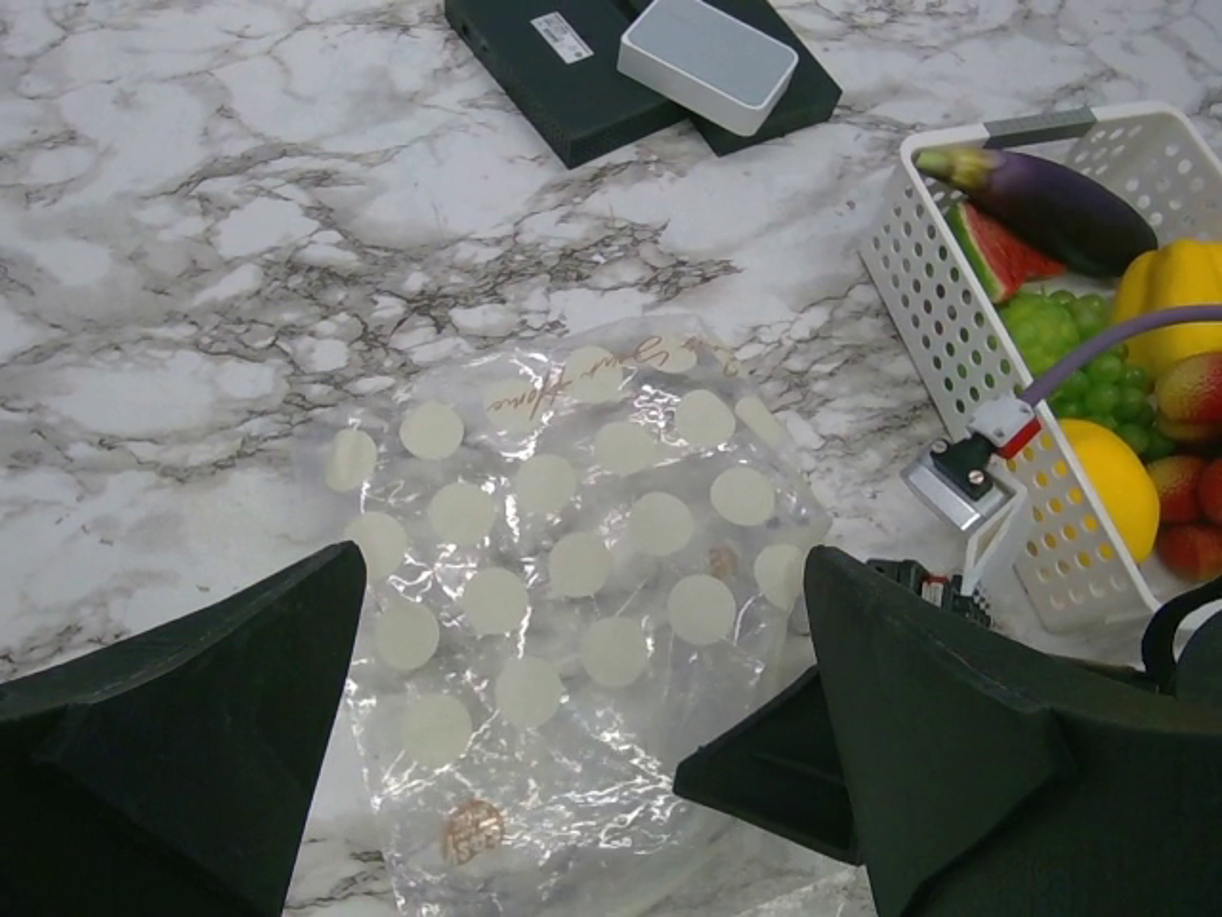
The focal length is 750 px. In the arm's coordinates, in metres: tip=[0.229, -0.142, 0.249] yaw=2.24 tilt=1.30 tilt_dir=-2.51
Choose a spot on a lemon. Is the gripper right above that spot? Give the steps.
Lemon: pixel (1117, 476)
Where the gripper would land: (535, 700)
Offset right in the picture ≈ 0.288 m
Offset up in the picture ≈ 0.106 m
Picture right, in the arm's axes = (cos(yaw), sin(yaw)) = (cos(2.24), sin(2.24)) = (-0.620, 0.784)
Picture up, in the arm's axes = (-sin(yaw), cos(yaw)) = (-0.784, -0.620)
Move = offset right × picture right + offset up × picture up = 0.288 × (-0.620, 0.784) + 0.106 × (-0.784, -0.620) = (-0.262, 0.160) m
Target = tip + move = (0.229, -0.142) + (-0.262, 0.160) = (-0.033, 0.018) m
Distance to move = √((-0.262)² + 0.160²) = 0.307 m
Lined up (within 0.02 m)? 0.307 ≥ 0.02, so no
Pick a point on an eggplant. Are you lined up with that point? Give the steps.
Eggplant: pixel (1051, 205)
Where the gripper would land: (535, 700)
Offset right in the picture ≈ 0.289 m
Offset up in the picture ≈ 0.277 m
Picture right, in the arm's axes = (cos(yaw), sin(yaw)) = (cos(2.24), sin(2.24)) = (-0.620, 0.784)
Picture up, in the arm's axes = (-sin(yaw), cos(yaw)) = (-0.784, -0.620)
Move = offset right × picture right + offset up × picture up = 0.289 × (-0.620, 0.784) + 0.277 × (-0.784, -0.620) = (-0.396, 0.055) m
Target = tip + move = (0.229, -0.142) + (-0.396, 0.055) = (-0.167, -0.087) m
Distance to move = √((-0.396)² + 0.055²) = 0.400 m
Lined up (within 0.02 m)? 0.400 ≥ 0.02, so no
